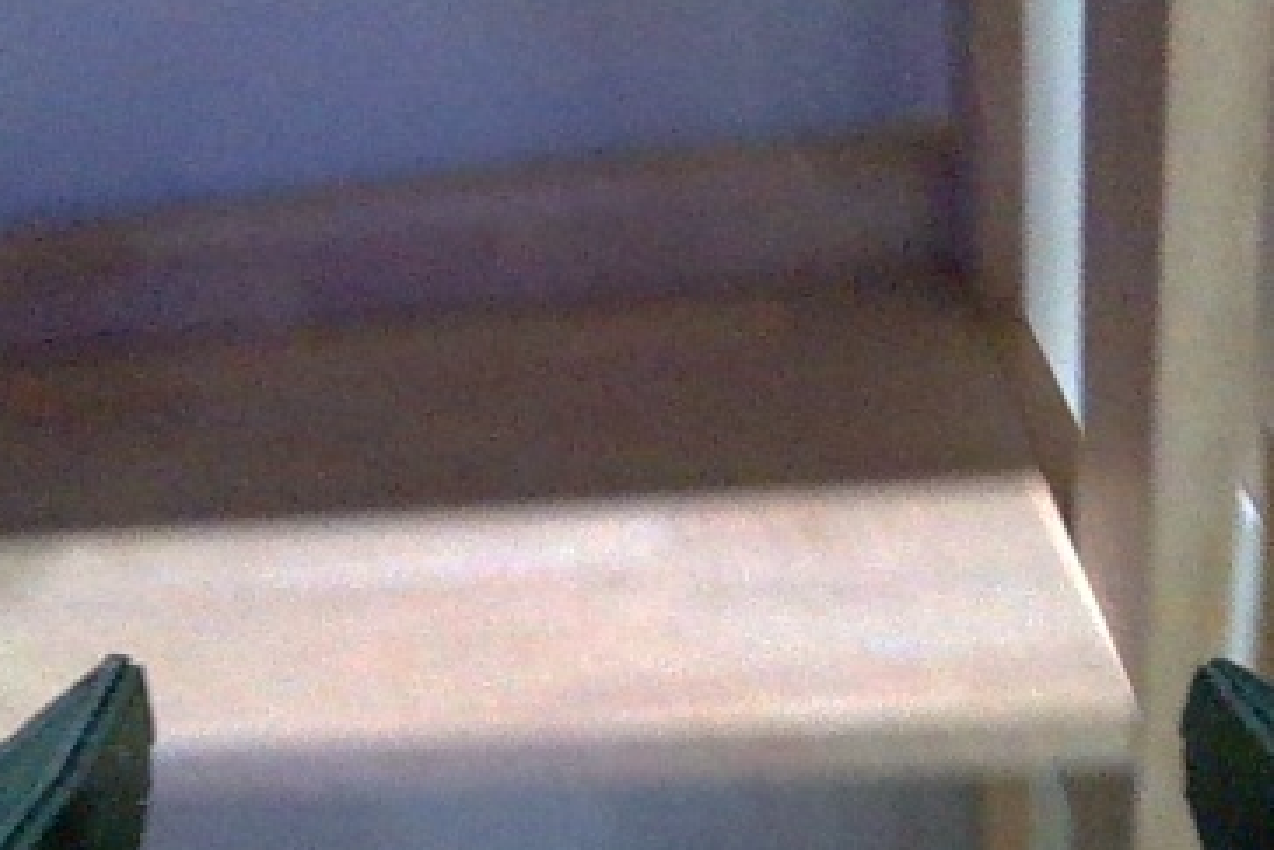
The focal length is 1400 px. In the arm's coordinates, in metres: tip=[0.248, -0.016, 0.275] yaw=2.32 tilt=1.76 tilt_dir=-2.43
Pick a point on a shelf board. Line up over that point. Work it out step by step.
Shelf board: at (306, 634)
Going straight down, the gripper lands: below the image
Offset right in the image ≈ -0.100 m
Offset up in the image ≈ 0.272 m
Image right, in the arm's axes = (cos(yaw), sin(yaw)) = (cos(2.32), sin(2.32)) = (-0.681, 0.732)
Image up, in the arm's axes = (-sin(yaw), cos(yaw)) = (-0.732, -0.681)
Move = offset right × image right + offset up × image up = -0.100 × (-0.681, 0.732) + 0.272 × (-0.732, -0.681) = (-0.131, -0.258) m
Target = tip + move = (0.248, -0.016) + (-0.131, -0.258) = (0.117, -0.274) m
Distance to move = √((-0.131)² + (-0.258)²) = 0.289 m
Lined up before moving (within 0.02 m)? 0.289 ≥ 0.02, so no
